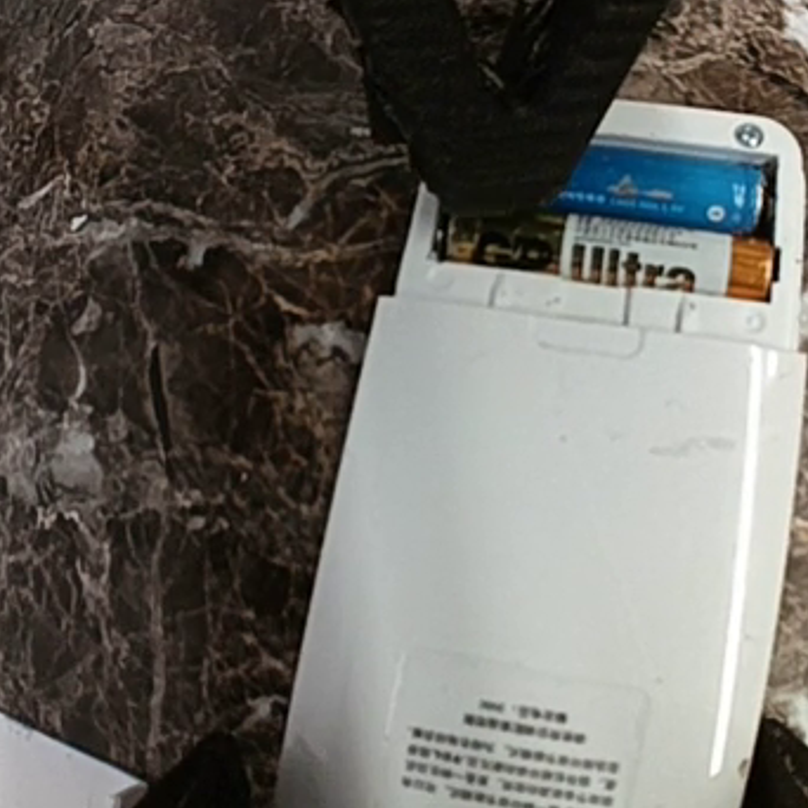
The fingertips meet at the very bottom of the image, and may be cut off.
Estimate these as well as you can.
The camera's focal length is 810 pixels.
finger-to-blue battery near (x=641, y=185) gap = 7.8 centimetres
